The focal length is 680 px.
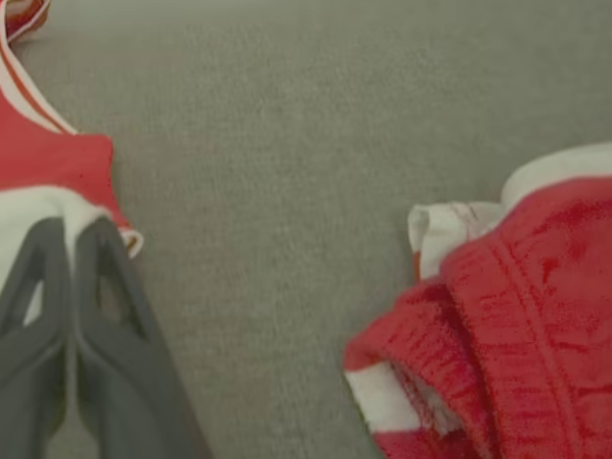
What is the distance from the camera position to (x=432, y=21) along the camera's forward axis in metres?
0.36

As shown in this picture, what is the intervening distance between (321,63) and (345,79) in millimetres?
15

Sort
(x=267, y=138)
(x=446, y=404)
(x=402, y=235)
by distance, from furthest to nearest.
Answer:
1. (x=267, y=138)
2. (x=402, y=235)
3. (x=446, y=404)

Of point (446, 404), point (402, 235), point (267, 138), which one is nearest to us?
point (446, 404)

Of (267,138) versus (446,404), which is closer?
(446,404)

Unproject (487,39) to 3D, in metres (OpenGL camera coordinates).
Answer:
(0.083, 0.093, -0.360)

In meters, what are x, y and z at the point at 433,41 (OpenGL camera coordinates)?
(0.058, 0.091, -0.351)

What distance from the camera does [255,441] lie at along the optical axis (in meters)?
0.20

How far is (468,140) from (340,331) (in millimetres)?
112

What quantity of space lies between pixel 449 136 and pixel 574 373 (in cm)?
13.4

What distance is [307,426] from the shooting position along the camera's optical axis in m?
0.21

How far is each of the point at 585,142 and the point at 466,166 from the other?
5.4 cm

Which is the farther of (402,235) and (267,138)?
(267,138)

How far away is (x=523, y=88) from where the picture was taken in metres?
0.33

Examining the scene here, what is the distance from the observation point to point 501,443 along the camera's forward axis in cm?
18.4

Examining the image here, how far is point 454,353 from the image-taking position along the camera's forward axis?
206 mm

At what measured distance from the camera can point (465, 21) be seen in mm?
365

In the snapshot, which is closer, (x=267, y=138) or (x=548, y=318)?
(x=548, y=318)

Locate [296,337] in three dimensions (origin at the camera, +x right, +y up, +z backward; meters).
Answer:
(-0.004, -0.035, -0.228)

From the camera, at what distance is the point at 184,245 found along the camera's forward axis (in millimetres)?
246

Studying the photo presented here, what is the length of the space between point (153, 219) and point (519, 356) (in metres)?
0.13

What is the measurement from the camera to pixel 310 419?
211 mm
